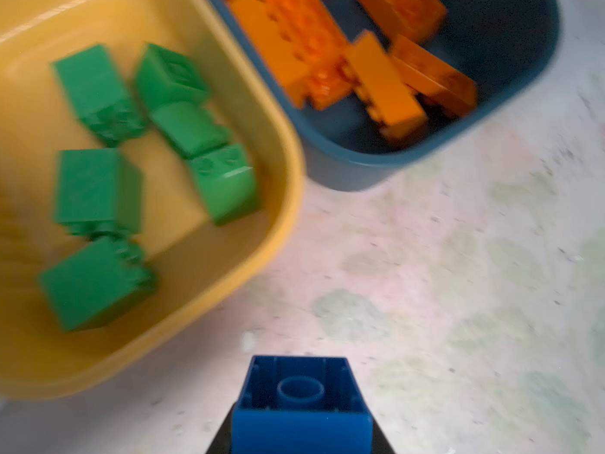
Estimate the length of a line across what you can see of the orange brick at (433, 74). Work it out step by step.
Physical size: about 2.4 cm
Opposite edges: (421, 93), (443, 61)
Apparent size = sqrt((443 - 421)^2 + (93 - 61)^2) = 39 px
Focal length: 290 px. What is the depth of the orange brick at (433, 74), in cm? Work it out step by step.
Distance = focal length * physical size / apparent size = 290 * 2.4 / 39 = 17.8 cm
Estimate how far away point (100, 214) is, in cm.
14.9
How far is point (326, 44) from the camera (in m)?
0.183
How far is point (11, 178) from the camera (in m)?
0.179
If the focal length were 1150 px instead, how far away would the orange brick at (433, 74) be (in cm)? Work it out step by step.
Distance = focal length * physical size / apparent size = 1150 * 2.4 / 39 = 70.8 cm
